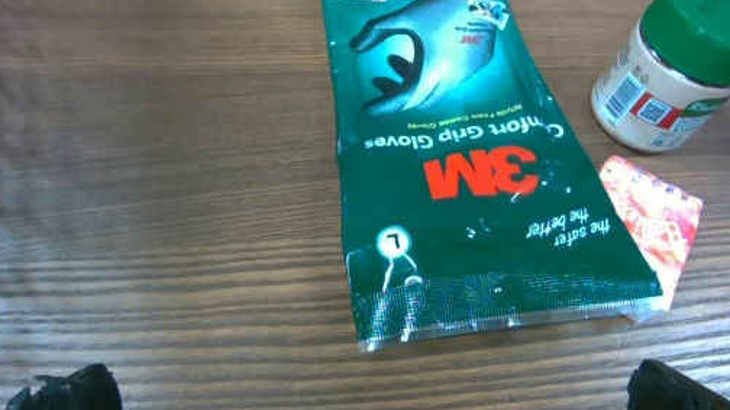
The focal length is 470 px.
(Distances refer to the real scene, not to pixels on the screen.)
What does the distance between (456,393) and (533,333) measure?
1.96 inches

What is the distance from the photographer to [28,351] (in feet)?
0.681

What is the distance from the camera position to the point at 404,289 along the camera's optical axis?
0.208m

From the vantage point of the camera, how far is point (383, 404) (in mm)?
205

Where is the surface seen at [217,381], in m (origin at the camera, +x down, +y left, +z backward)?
(0.078, 0.064, -0.206)

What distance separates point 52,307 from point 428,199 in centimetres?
18.1

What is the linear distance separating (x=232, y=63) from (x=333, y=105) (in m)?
0.071

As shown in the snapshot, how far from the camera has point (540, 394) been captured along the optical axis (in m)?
0.211

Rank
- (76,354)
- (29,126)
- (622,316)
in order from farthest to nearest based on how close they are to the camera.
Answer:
(29,126) > (622,316) > (76,354)

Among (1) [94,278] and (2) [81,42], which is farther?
(2) [81,42]

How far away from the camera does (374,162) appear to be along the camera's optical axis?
0.245m

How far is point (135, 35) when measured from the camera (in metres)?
0.308

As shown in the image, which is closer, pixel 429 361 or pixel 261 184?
pixel 429 361

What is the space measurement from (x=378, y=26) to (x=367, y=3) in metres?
0.024

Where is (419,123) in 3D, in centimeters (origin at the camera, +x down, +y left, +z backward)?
(-4.5, -3.0, -26.1)

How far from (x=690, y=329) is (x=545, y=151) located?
119 millimetres

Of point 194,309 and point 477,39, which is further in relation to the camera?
point 477,39

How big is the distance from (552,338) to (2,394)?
24.6cm

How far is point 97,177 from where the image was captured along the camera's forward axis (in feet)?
0.833

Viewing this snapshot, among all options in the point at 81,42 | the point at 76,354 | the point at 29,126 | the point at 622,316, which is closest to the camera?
the point at 76,354

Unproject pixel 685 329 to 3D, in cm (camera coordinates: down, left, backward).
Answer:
(6.4, -16.6, -23.2)

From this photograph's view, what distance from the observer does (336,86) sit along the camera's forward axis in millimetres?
280

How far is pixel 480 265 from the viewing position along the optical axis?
21.3 cm
